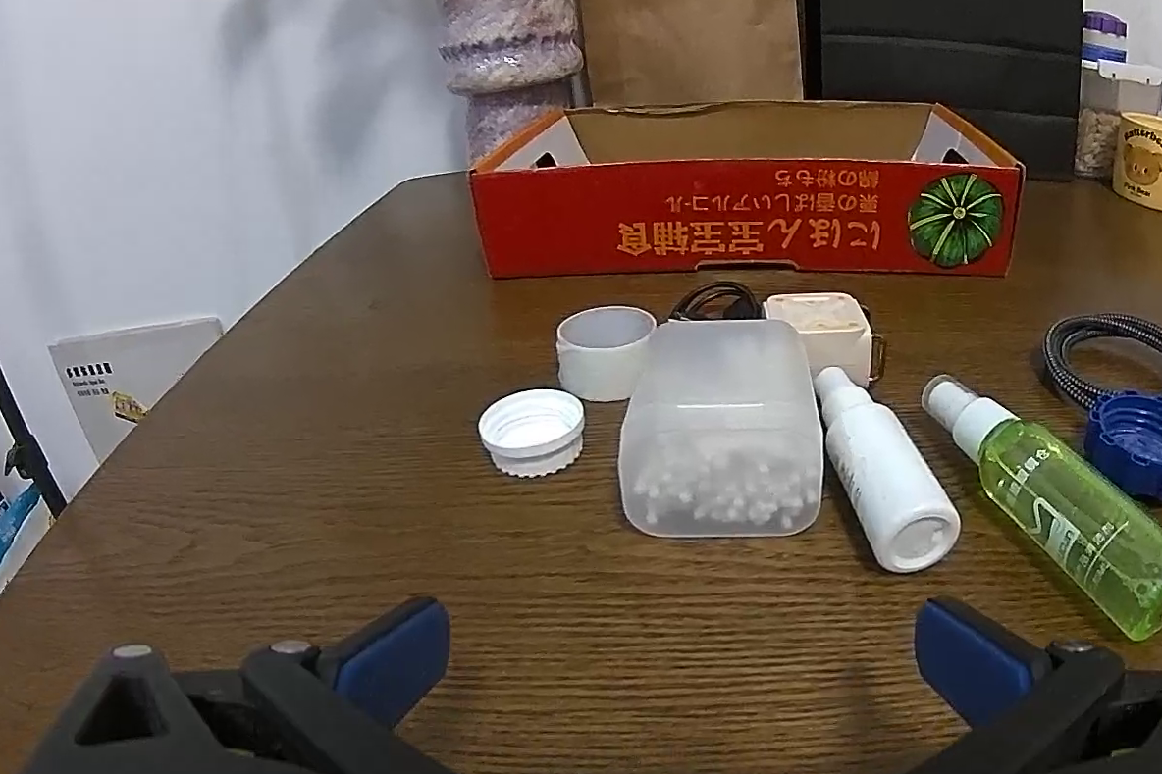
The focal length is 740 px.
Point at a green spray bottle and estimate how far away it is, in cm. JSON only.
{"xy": [1110, 547], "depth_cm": 19.2}
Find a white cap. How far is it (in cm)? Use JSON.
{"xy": [969, 415], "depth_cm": 25.7}
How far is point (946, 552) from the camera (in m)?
0.223
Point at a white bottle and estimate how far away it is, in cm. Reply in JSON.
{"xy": [903, 508], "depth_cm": 21.5}
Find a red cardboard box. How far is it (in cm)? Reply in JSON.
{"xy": [811, 184], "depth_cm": 40.1}
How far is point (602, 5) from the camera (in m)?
0.626
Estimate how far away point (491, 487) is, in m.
0.278
